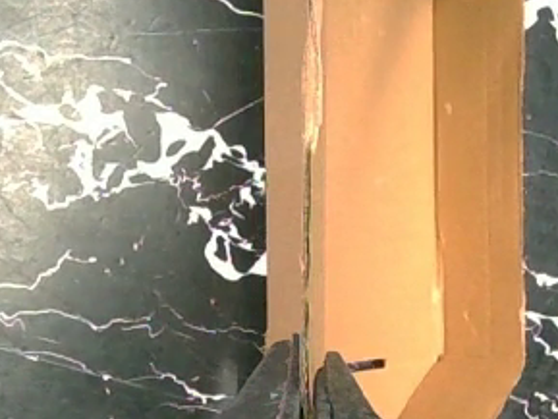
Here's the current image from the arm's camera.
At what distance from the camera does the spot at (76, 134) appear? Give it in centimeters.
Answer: 30.5 cm
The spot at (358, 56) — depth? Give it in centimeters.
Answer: 32.5 cm
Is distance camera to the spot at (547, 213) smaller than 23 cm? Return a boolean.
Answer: false
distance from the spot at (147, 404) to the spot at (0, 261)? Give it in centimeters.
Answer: 8.1 cm
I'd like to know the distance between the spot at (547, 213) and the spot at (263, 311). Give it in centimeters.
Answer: 14.7 cm
